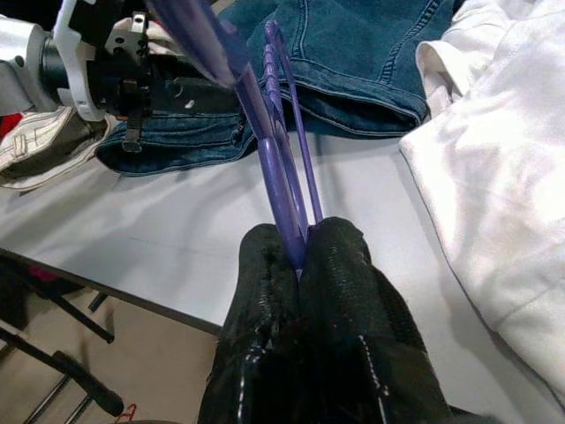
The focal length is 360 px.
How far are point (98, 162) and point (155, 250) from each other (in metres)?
0.180

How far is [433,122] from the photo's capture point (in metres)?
0.235

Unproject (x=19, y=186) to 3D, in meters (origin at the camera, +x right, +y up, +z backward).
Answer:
(-0.303, 0.025, -0.416)

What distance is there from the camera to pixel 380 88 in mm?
265

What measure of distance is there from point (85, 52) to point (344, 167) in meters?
0.191

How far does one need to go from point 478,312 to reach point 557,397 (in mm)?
38

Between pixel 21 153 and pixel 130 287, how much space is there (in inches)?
11.92

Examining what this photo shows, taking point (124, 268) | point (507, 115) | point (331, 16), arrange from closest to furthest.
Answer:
point (507, 115), point (124, 268), point (331, 16)

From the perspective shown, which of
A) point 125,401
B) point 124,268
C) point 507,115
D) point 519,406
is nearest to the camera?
point 519,406

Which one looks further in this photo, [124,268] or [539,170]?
[124,268]

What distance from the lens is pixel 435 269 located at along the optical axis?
0.587 feet

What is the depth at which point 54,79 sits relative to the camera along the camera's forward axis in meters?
0.238

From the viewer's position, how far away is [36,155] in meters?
0.429

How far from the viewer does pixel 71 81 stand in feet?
0.749

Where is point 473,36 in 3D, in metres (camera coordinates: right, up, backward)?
(0.137, 0.122, -0.251)

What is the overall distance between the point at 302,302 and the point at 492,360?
4.39 inches

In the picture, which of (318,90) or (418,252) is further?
(318,90)

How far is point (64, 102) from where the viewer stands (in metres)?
0.252

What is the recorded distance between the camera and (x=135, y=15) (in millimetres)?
258

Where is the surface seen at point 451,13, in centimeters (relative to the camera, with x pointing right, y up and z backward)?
(15.3, 17.4, -31.7)

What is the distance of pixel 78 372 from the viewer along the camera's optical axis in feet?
3.401

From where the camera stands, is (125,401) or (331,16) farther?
(125,401)

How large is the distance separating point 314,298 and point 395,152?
22.6cm
